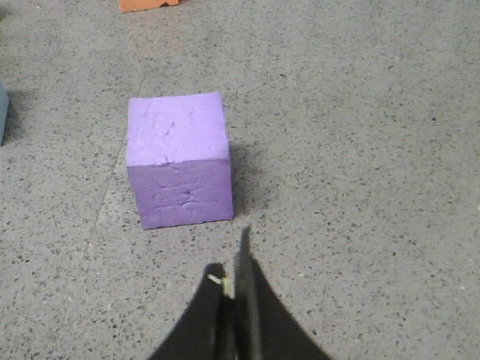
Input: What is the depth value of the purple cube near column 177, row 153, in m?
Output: Roughly 0.252 m.
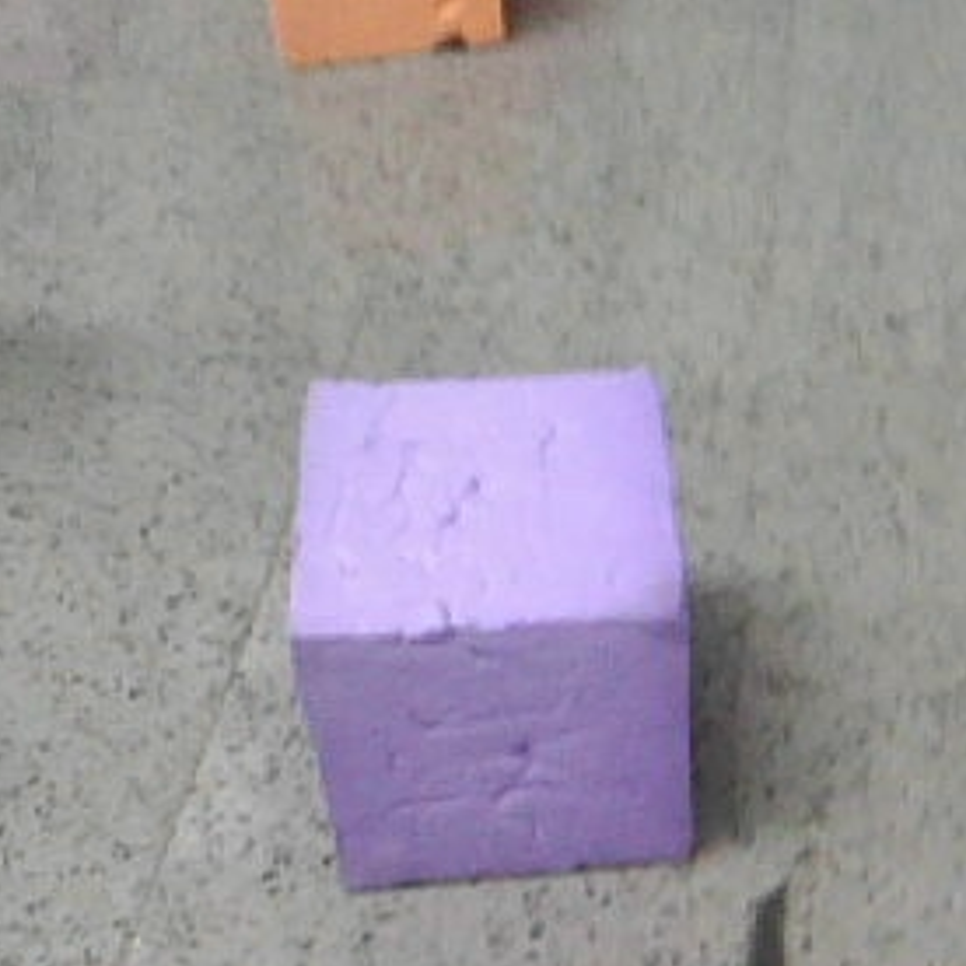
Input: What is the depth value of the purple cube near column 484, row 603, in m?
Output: Roughly 0.252 m.
